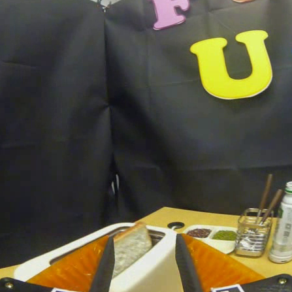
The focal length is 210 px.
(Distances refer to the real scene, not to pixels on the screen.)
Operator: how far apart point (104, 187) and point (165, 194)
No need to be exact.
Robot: 293 mm
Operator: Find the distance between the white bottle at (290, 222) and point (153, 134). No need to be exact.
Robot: 688 mm
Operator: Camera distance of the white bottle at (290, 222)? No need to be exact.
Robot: 310 mm
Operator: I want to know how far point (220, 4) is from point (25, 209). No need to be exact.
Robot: 1300 mm
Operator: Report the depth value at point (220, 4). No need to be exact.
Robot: 741 mm
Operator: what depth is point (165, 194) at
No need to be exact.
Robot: 893 mm
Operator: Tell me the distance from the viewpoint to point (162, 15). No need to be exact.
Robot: 926 mm
